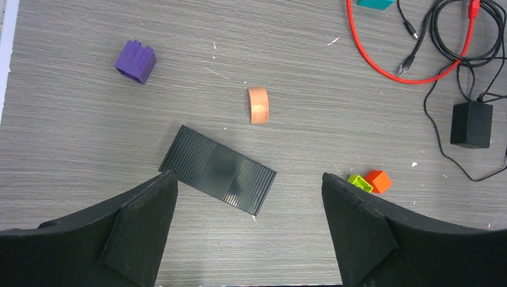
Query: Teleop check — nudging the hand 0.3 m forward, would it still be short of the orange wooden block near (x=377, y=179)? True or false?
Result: False.
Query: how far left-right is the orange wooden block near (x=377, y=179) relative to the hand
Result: Maybe 0.187 m to the right.
